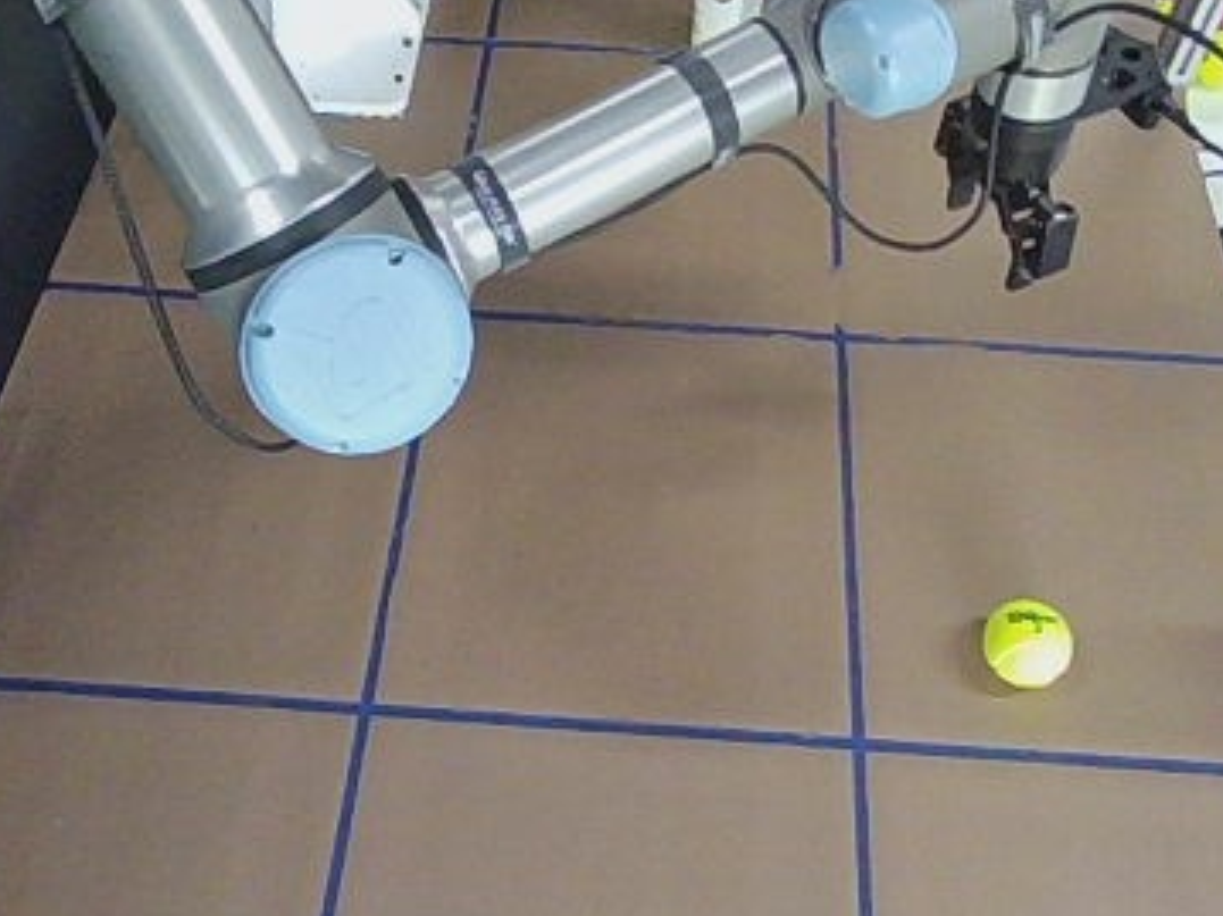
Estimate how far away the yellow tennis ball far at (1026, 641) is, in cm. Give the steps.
Edges: (982, 641), (1071, 641)
Real span ~ 6.8 cm
Span in the image = 1071 - 982 = 89 px
Focal length ~ 1260 px
Depth = focal length * real span / span in the image = 1260 * 6.8 / 89 = 96.3 cm
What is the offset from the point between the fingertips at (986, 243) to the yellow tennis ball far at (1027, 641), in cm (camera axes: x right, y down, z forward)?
2.8, 31.7, -1.3
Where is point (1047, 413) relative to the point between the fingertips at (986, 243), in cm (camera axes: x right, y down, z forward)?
11.1, 14.5, 17.5
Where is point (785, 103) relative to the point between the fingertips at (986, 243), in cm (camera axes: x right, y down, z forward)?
-18.5, -7.9, -16.2
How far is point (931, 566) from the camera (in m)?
1.09
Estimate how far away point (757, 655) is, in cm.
105.1
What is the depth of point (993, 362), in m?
1.22
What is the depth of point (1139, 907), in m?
0.94
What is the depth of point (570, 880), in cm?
94.8
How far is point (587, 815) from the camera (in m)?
0.97
